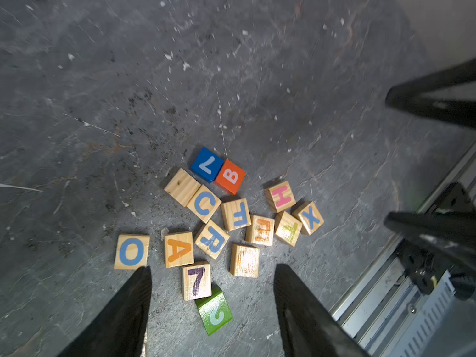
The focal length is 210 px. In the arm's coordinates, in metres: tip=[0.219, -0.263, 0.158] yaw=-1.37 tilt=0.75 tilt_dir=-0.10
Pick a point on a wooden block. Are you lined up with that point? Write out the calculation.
Wooden block: at (183, 186)
Going straight down, the gripper lands at: (178, 243)
Error right in the image ≈ 0.003 m
Error up in the image ≈ 0.056 m
Image right, in the arm's axes = (cos(yaw), sin(yaw)) = (cos(-1.37), sin(-1.37)) = (0.199, -0.980)
Image up, in the arm's axes = (-sin(yaw), cos(yaw)) = (0.980, 0.199)
Move = error right × image right + error up × image up = 0.003 × (0.199, -0.980) + 0.056 × (0.980, 0.199) = (0.055, 0.008) m
New position = tip + move = (0.219, -0.263) + (0.055, 0.008) = (0.274, -0.255) m
Distance to move = √(0.055² + 0.008²) = 0.056 m
Lined up (within 0.02 m)? 0.056 ≥ 0.02, so no
